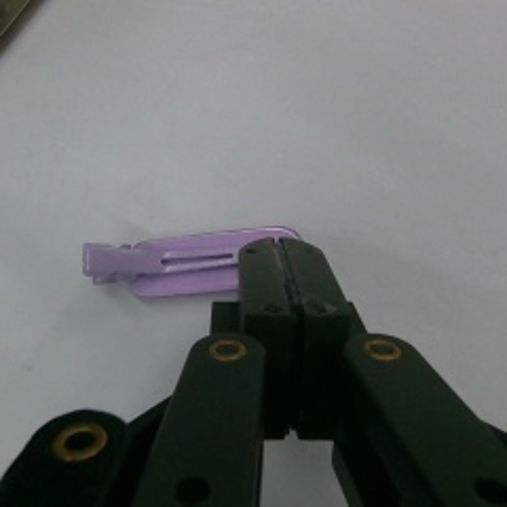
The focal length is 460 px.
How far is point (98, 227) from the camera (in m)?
0.124
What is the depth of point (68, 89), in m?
0.137
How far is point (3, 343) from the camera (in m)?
0.119
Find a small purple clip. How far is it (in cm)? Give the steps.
Location: (182, 265)
Opposite edges: (189, 236), (194, 293)
Size in pixels = √((194 - 189)² + (293 - 236)²) = 57 px
True size ≈ 1.4 cm
Depth = focal length × true size / size in pixels = 460 × 1.4 / 57 = 11.3 cm
